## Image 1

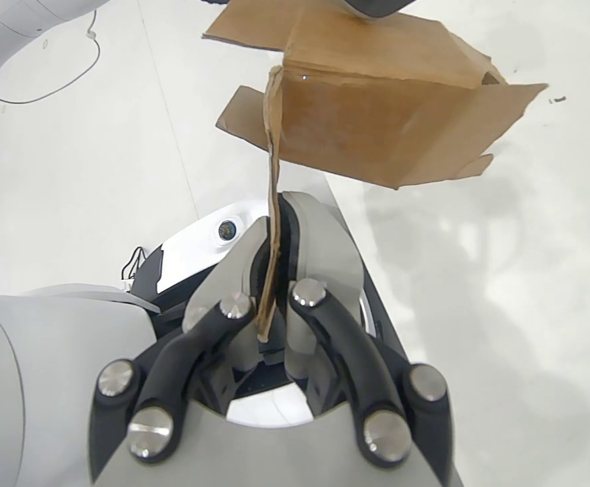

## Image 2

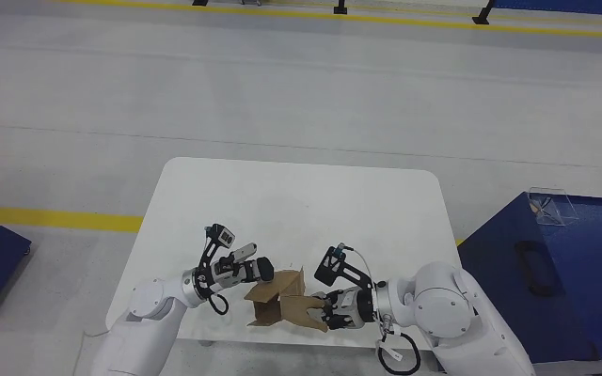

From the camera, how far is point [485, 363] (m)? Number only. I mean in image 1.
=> 0.292
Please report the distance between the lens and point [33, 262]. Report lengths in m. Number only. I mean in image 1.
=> 2.006
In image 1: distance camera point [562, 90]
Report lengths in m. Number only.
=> 0.266
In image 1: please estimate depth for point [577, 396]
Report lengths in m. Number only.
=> 0.265
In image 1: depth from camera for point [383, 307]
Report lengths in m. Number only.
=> 0.333
